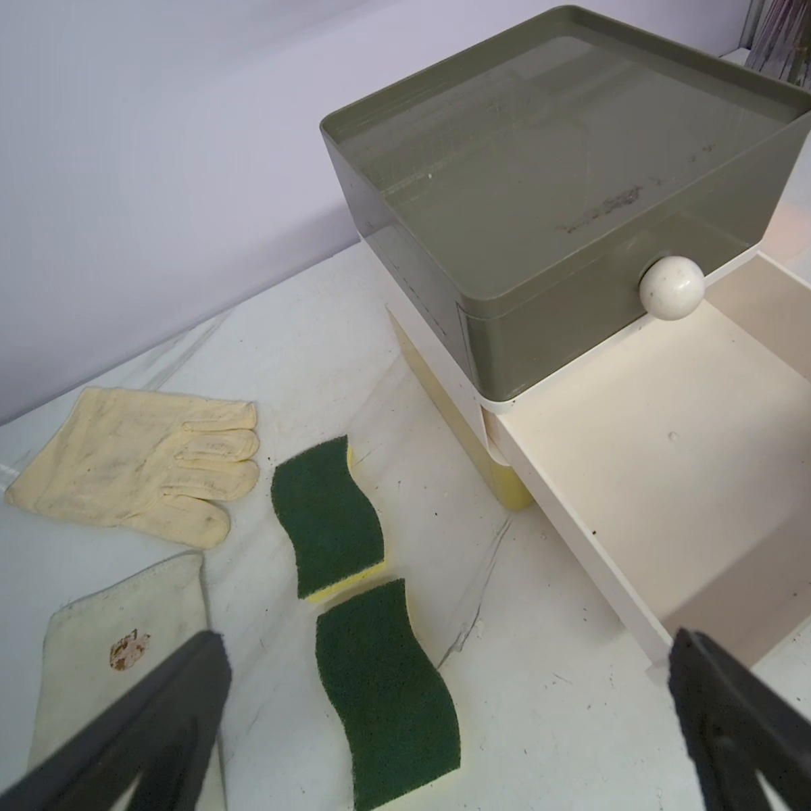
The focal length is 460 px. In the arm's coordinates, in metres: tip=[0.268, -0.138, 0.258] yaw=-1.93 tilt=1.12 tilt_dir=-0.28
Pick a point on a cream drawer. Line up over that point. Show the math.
Cream drawer: at (589, 540)
Spot straight below the gripper: (519, 730)
Error right in the image ≈ 0.045 m
Error up in the image ≈ 0.062 m
Image right, in the arm's axes = (cos(yaw), sin(yaw)) = (cos(-1.93), sin(-1.93)) = (-0.352, -0.936)
Image up, in the arm's axes = (-sin(yaw), cos(yaw)) = (0.936, -0.352)
Move = error right × image right + error up × image up = 0.045 × (-0.352, -0.936) + 0.062 × (0.936, -0.352) = (0.042, -0.064) m
Goal = tip + move = (0.268, -0.138) + (0.042, -0.064) = (0.310, -0.202) m
Distance to move = √(0.042² + (-0.064)²) = 0.077 m
Lined up to begin with (within 0.02 m)? 0.077 ≥ 0.02, so no
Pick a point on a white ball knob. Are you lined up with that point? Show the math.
White ball knob: at (671, 287)
Spot straight below the gripper: (519, 730)
Error right in the image ≈ 0.096 m
Error up in the image ≈ 0.151 m
Image right, in the arm's axes = (cos(yaw), sin(yaw)) = (cos(-1.93), sin(-1.93)) = (-0.352, -0.936)
Image up, in the arm's axes = (-sin(yaw), cos(yaw)) = (0.936, -0.352)
Move = error right × image right + error up × image up = 0.096 × (-0.352, -0.936) + 0.151 × (0.936, -0.352) = (0.108, -0.143) m
Goal = tip + move = (0.268, -0.138) + (0.108, -0.143) = (0.376, -0.281) m
Distance to move = √(0.108² + (-0.143)²) = 0.179 m
Lined up (within 0.02 m)? 0.179 ≥ 0.02, so no
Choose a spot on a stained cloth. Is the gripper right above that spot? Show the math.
Stained cloth: at (118, 673)
Spot straight below the gripper: (519, 730)
Error right in the image ≈ -0.295 m
Error up in the image ≈ 0.037 m
Image right, in the arm's axes = (cos(yaw), sin(yaw)) = (cos(-1.93), sin(-1.93)) = (-0.352, -0.936)
Image up, in the arm's axes = (-sin(yaw), cos(yaw)) = (0.936, -0.352)
Move = error right × image right + error up × image up = -0.295 × (-0.352, -0.936) + 0.037 × (0.936, -0.352) = (0.138, 0.263) m
Goal = tip + move = (0.268, -0.138) + (0.138, 0.263) = (0.406, 0.125) m
Distance to move = √(0.138² + 0.263²) = 0.297 m
Lined up (within 0.02 m)? 0.297 ≥ 0.02, so no
